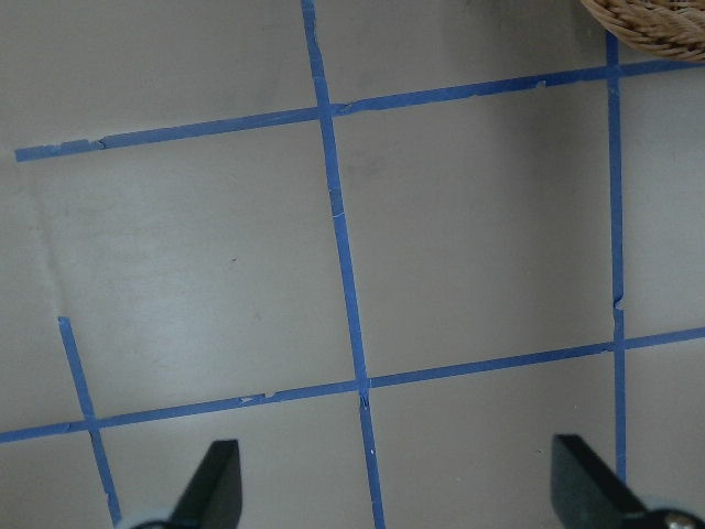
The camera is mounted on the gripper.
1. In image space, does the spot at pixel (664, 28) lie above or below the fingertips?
above
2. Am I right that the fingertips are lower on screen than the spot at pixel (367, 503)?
no
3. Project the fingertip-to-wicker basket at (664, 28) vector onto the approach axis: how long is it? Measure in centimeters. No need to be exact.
22 centimeters
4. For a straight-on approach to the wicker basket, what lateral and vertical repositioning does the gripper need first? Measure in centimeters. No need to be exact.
right by 20 centimeters and up by 20 centimeters
